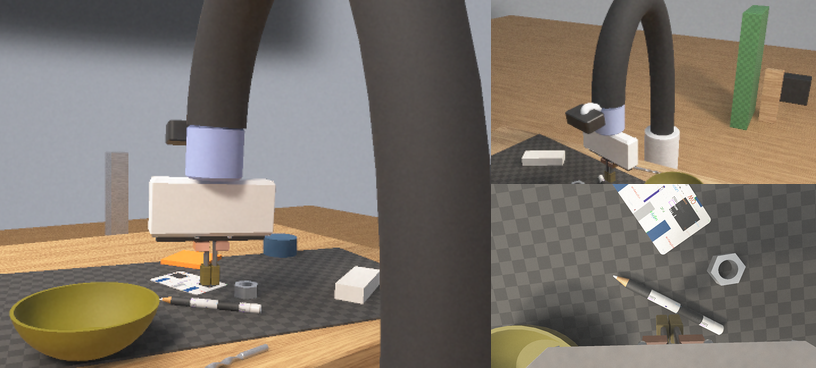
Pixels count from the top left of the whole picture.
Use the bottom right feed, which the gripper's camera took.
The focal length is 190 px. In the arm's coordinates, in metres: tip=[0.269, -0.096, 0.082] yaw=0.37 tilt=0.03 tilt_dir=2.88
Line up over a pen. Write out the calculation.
Pen: pixel (671, 304)
Spot straight below the gripper: (666, 310)
Error right in the image: about 0.004 m
Error up in the image: about 0.008 m
Image right, in the arm's axes = (cos(yaw), sin(yaw)) = (cos(0.37), sin(0.37)) = (0.932, 0.362)
Image up, in the arm's axes = (-sin(yaw), cos(yaw)) = (-0.362, 0.932)
Move = error right * image right + error up * image up = 0.004 * (0.932, 0.362) + 0.008 * (-0.362, 0.932) = (0.001, 0.009) m
New position = tip + move = (0.269, -0.096) + (0.001, 0.009) = (0.270, -0.087) m
Distance to move = sqrt(0.001^2 + 0.009^2) = 0.009 m
Lined up before the move (within 0.02 m)? 0.009 < 0.02, so yes
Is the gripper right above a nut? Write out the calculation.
Nut: pixel (734, 272)
Spot straight below the gripper: (666, 310)
Error right in the image: about 0.061 m
Error up in the image: about 0.036 m
Image right, in the arm's axes = (cos(yaw), sin(yaw)) = (cos(0.37), sin(0.37)) = (0.932, 0.362)
Image up, in the arm's axes = (-sin(yaw), cos(yaw)) = (-0.362, 0.932)
Move = error right * image right + error up * image up = 0.061 * (0.932, 0.362) + 0.036 * (-0.362, 0.932) = (0.044, 0.056) m
New position = tip + move = (0.269, -0.096) + (0.044, 0.056) = (0.313, -0.040) m
Distance to move = sqrt(0.044^2 + 0.056^2) = 0.071 m
Lined up (within 0.02 m)? 0.071 >= 0.02, so no
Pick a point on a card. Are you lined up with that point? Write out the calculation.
Card: pixel (665, 211)
Spot straight below the gripper: (666, 310)
Error right in the image: about 0.001 m
Error up in the image: about 0.091 m
Image right, in the arm's axes = (cos(yaw), sin(yaw)) = (cos(0.37), sin(0.37)) = (0.932, 0.362)
Image up, in the arm's axes = (-sin(yaw), cos(yaw)) = (-0.362, 0.932)
Move = error right * image right + error up * image up = 0.001 * (0.932, 0.362) + 0.091 * (-0.362, 0.932) = (-0.032, 0.085) m
New position = tip + move = (0.269, -0.096) + (-0.032, 0.085) = (0.237, -0.011) m
Distance to move = sqrt((-0.032)^2 + 0.085^2) = 0.091 m
Lined up (within 0.02 m)? 0.091 >= 0.02, so no
